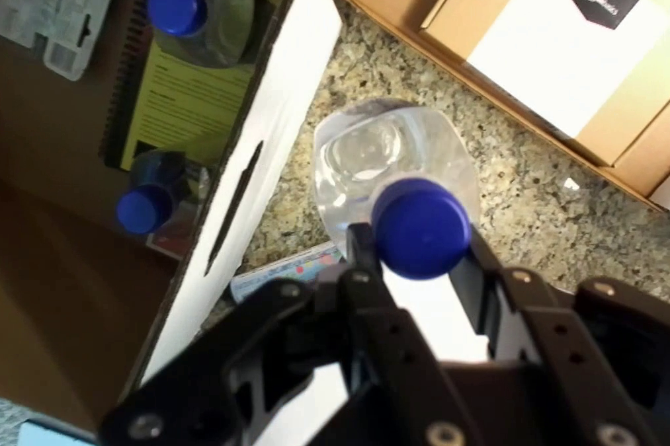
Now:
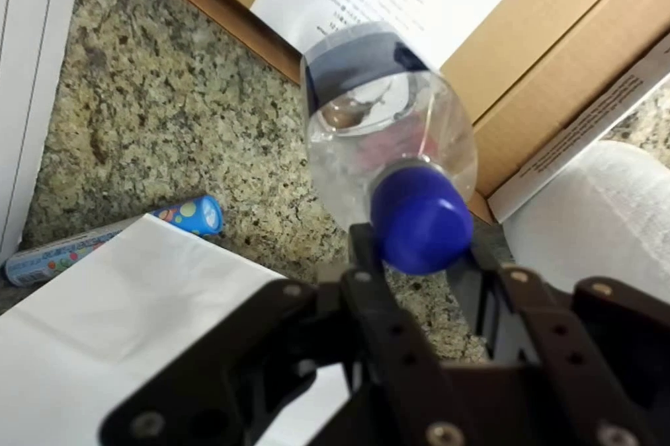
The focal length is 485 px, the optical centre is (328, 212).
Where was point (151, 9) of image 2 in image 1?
[389, 59]
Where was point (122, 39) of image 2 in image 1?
[362, 83]
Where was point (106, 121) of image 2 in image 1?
hidden
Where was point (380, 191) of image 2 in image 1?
moved
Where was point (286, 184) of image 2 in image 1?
[484, 194]
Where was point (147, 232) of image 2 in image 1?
hidden
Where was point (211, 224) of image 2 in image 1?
hidden
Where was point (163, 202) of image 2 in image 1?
hidden
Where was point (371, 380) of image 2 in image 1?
on the gripper
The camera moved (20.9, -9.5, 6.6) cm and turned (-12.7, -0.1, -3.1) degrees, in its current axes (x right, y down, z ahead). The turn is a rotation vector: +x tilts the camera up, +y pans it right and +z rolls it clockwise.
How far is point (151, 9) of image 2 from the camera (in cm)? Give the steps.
In image 1: (389, 59)
Lens distortion: small
With the camera's turn undone = (389, 59) rotated by (12.7, 0.1, 3.1) degrees = (408, -66)
Shift in x = 408 − 151 = 257 px
Pixels from centre = 408 − 328 = 80 px
Depth = (focal length × move right − pixels from centre × move ahead) / shift = (485 × 20.9 − 80 × 6.6) / 257 = (10136.5 − 528) / 257 = 9608.5 / 257 = 37.4 cm
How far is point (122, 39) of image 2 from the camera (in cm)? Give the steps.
In image 1: (362, 83)
Lens distortion: small
With the camera's turn undone = (362, 83) rotated by (12.7, 0.1, 3.1) degrees = (377, -39)
Shift in x = 377 − 122 = 255 px
Pixels from centre = 377 − 328 = 49 px
Depth = (focal length × move right − pixels from centre × move ahead) / shift = (485 × 20.9 − 49 × 6.6) / 255 = (10136.5 − 323.4) / 255 = 9813.1 / 255 = 38.5 cm
